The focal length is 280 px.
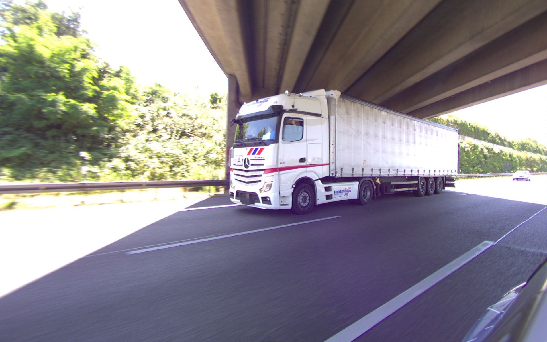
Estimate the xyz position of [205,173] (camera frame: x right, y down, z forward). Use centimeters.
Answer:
(-364, 29, 1612)

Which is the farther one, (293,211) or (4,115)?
(4,115)

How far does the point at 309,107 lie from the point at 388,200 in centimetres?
633

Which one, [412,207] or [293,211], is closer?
[293,211]

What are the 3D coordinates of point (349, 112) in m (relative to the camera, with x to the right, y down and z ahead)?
(2.94, -1.94, 10.39)

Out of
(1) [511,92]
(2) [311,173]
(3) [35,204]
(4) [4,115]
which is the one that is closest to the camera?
(2) [311,173]

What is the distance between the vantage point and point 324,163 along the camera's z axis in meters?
9.53

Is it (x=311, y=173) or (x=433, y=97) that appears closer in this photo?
(x=311, y=173)

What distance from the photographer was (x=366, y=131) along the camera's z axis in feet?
36.6

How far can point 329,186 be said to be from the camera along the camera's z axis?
9.71 meters

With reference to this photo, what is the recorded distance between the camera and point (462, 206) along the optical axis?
35.5 ft

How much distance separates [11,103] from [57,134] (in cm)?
285

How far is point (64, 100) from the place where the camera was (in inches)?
553

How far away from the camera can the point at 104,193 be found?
1200cm

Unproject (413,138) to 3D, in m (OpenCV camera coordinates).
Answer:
(7.15, -1.37, 14.04)

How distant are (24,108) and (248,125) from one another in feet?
39.5

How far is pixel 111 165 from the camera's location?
47.1 ft

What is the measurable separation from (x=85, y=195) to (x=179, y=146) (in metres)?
7.24

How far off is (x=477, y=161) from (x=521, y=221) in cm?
5677

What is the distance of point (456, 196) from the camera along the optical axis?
14.9m

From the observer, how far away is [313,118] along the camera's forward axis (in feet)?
30.0

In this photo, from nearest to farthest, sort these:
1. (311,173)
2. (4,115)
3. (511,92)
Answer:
1. (311,173)
2. (511,92)
3. (4,115)

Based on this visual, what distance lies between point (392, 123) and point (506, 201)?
619cm
